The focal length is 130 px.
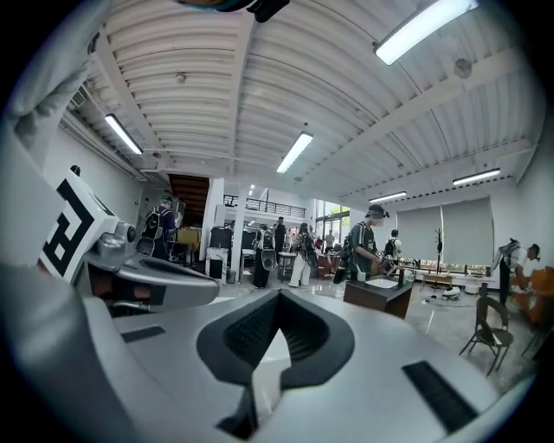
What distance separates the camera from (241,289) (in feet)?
8.242

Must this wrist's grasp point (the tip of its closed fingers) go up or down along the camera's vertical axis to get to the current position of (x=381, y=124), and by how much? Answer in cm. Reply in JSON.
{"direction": "up", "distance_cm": 146.6}

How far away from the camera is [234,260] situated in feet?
10.012

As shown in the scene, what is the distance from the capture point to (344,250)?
5.595ft

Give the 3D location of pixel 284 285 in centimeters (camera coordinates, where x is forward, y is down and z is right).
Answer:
(309.5, 153.5, 11.8)

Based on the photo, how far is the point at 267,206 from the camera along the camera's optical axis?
5036 mm

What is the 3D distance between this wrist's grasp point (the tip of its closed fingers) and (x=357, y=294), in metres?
1.382

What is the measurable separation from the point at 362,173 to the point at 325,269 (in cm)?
308.6

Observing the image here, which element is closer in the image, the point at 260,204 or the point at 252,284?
the point at 252,284

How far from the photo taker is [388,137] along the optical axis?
154.0 cm

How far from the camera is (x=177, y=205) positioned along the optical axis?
2.870 m

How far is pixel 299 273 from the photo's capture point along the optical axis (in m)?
3.045

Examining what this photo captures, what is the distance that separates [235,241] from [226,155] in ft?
6.665

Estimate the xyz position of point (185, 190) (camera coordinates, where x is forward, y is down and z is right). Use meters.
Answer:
(3.476, -1.043, -2.928)

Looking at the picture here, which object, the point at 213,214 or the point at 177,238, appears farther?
the point at 213,214

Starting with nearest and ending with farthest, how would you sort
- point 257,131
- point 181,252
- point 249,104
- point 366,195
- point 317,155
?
point 249,104 → point 257,131 → point 317,155 → point 181,252 → point 366,195

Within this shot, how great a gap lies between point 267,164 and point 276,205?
7.774 ft

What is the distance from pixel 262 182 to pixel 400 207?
16.965ft

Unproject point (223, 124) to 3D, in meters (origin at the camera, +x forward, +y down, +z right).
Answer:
(1.684, -1.602, -0.893)

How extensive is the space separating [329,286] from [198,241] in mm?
3573

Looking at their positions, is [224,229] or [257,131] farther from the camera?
[224,229]

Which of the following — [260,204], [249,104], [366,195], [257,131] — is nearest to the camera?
[249,104]

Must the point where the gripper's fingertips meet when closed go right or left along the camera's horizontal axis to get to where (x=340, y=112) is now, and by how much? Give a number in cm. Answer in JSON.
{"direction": "right", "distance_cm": 83.3}

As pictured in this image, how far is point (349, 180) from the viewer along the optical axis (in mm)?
3266

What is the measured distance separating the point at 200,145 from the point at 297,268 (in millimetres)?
3505

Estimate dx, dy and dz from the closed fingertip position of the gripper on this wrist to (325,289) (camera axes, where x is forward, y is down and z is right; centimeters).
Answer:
(287.1, 159.2, 117.1)

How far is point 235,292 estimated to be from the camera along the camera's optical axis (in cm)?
230.6
